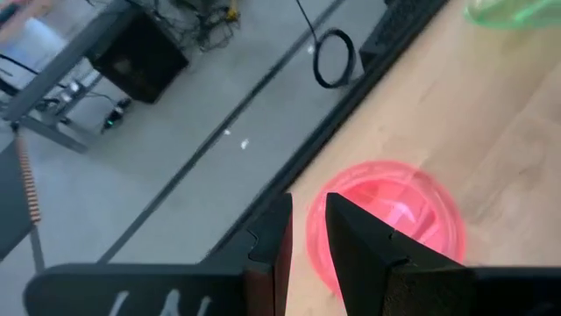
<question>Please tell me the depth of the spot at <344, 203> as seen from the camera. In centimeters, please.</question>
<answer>Roughly 9.6 cm from the viewpoint.</answer>
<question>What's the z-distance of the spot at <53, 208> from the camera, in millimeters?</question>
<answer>That's 2125 mm.</answer>
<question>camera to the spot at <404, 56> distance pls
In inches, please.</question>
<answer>Around 15.4 in.</answer>
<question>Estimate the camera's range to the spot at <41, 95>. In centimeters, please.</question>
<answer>189.7 cm from the camera.</answer>
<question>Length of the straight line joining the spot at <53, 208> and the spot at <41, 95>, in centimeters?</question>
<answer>84.1 cm</answer>
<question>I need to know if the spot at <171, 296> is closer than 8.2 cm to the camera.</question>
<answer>yes</answer>
